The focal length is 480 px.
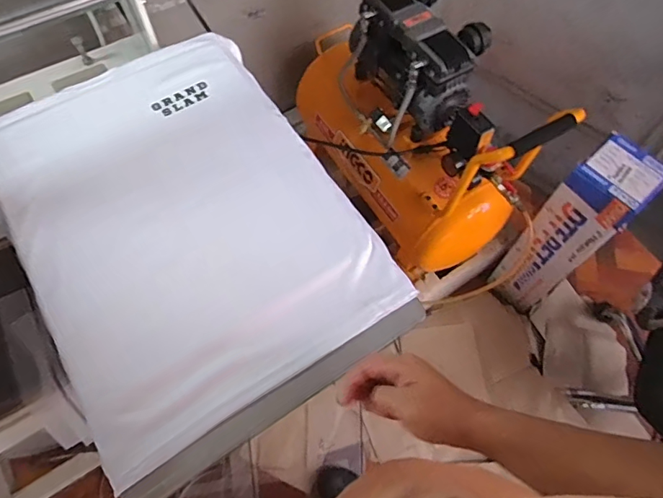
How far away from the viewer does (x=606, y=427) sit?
1293mm

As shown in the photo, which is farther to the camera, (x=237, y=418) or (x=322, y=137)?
(x=322, y=137)

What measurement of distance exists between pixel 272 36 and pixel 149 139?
26.72 inches

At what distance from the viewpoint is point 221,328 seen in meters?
0.62

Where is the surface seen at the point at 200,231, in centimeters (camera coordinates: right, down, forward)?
(-18.5, -2.6, 67.9)

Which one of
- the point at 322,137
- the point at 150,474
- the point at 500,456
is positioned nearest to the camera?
the point at 500,456

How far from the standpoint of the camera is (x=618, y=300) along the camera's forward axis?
1.61 m

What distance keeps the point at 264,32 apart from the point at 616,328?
1441mm

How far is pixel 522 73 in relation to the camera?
1386 mm

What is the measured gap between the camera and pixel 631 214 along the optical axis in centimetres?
99.7

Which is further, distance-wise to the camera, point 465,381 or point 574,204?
point 465,381

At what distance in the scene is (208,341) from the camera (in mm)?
615

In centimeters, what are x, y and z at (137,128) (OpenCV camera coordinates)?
(-29.7, -18.4, 73.0)

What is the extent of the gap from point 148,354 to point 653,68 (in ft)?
4.19

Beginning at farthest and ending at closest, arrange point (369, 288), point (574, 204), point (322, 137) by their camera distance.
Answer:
point (322, 137) > point (574, 204) > point (369, 288)

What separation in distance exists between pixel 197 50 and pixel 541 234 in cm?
94.3

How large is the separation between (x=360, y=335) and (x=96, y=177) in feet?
1.45

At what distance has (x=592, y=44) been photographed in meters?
1.18

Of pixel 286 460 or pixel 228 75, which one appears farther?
pixel 286 460

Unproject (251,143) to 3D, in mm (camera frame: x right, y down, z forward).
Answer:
(-120, -160, 715)

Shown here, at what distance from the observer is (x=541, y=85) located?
1.38 metres

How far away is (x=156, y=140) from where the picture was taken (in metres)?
0.72

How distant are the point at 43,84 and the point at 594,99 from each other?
1.35m
